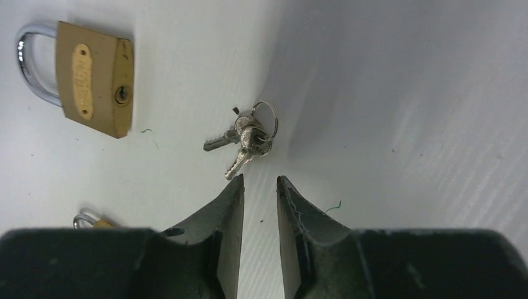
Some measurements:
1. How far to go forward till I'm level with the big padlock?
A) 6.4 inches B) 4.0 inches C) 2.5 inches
C) 2.5 inches
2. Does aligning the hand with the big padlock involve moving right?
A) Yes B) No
B) No
